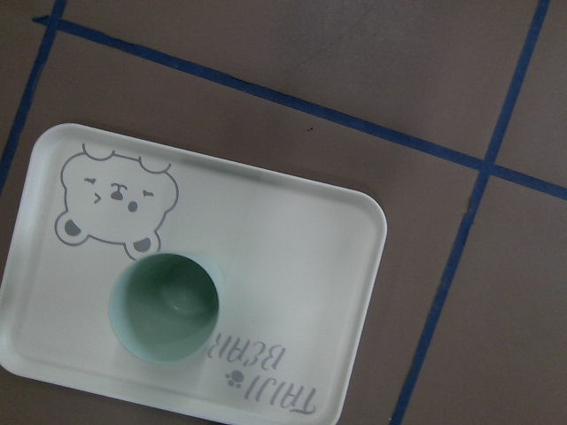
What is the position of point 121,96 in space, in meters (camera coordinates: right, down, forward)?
(-0.141, -0.099, 0.356)

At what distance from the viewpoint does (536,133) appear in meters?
0.364

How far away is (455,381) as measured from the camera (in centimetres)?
36.7

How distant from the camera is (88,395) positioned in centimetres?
35.9

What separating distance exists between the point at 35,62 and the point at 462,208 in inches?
15.52

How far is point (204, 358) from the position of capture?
0.362 meters

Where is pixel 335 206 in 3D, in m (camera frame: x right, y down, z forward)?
(0.045, -0.004, 0.360)

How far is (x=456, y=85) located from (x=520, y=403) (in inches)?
11.49

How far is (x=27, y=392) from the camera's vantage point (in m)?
0.358

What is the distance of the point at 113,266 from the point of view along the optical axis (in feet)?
1.175

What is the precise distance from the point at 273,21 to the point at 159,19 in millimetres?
99

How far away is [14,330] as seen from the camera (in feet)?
1.164

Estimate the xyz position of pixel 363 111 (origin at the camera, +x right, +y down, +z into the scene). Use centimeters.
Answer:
(7.0, -8.8, 36.1)

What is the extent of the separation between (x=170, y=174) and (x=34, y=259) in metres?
0.139

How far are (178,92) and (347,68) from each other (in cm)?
14.9

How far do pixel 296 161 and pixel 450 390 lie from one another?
24.8 centimetres

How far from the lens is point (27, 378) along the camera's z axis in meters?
0.358

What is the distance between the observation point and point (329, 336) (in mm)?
363
